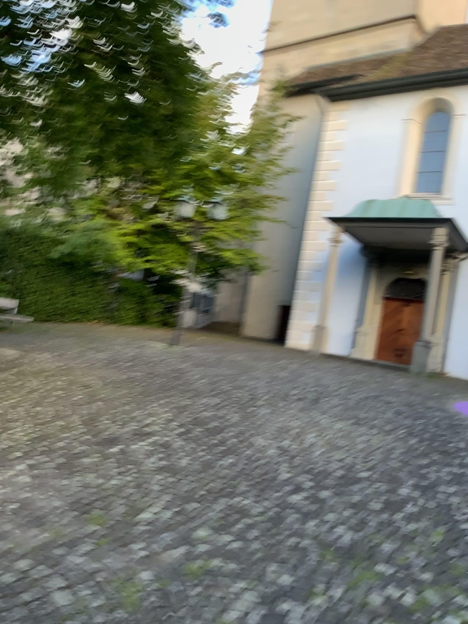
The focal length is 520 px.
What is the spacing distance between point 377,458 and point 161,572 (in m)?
2.89

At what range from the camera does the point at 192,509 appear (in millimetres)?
3211

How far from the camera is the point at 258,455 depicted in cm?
453

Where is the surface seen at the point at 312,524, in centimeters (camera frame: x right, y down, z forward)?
(48, 134, 316)

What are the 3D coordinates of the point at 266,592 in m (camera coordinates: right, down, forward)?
(0.15, 1.32, 2.38)

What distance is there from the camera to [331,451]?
490cm

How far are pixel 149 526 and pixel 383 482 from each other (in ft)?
6.71

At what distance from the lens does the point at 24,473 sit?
3.56 meters

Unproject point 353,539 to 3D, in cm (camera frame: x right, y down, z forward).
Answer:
(70, 136, 301)

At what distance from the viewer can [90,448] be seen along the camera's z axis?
421 centimetres

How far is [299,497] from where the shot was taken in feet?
11.8

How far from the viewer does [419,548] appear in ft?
9.75

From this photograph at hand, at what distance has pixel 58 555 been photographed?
2.50m

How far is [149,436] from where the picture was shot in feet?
15.6
